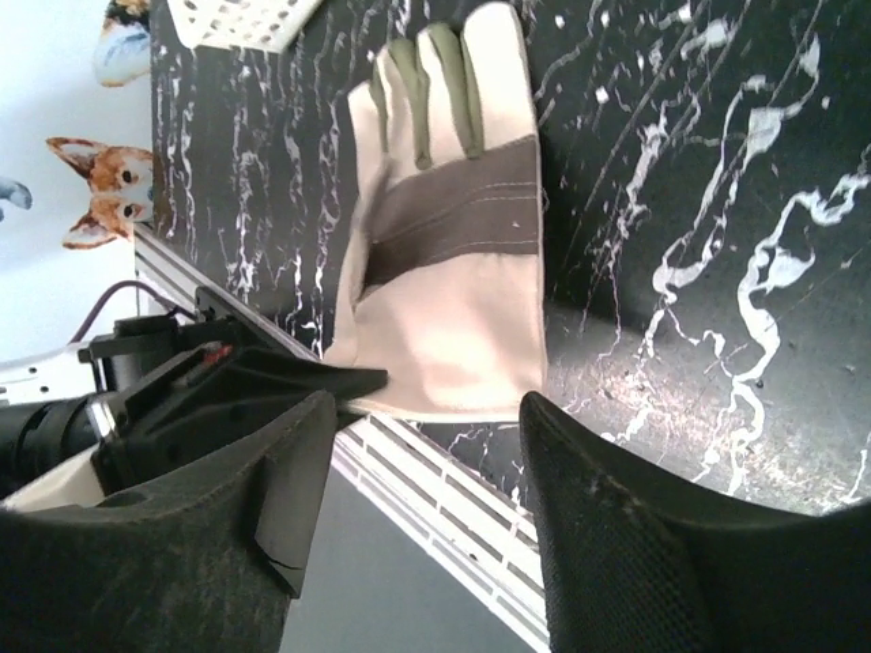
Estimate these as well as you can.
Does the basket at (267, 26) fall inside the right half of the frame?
no
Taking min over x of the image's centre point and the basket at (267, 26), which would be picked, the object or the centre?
the object
